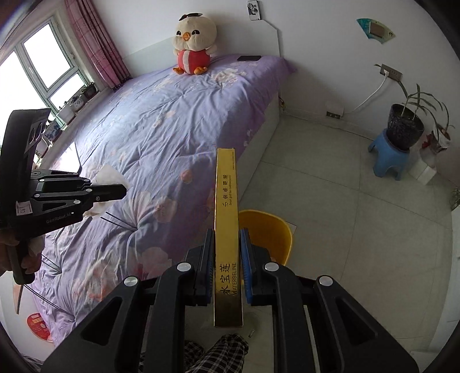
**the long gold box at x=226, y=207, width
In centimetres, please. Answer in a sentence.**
The width of the long gold box at x=226, y=207 is 1.6 centimetres.

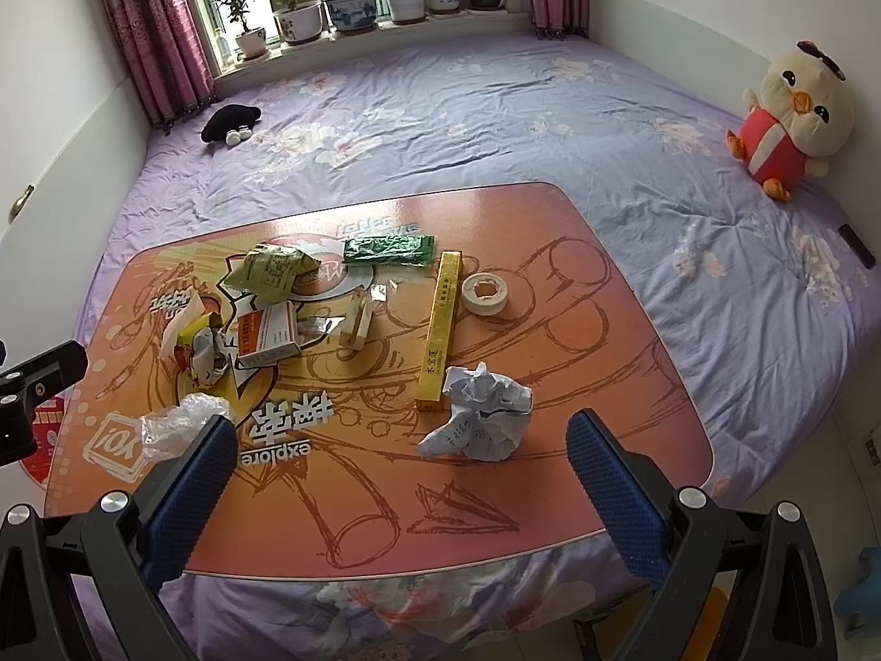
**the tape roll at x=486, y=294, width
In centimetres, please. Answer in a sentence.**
The width of the tape roll at x=486, y=294 is 3.8 centimetres.

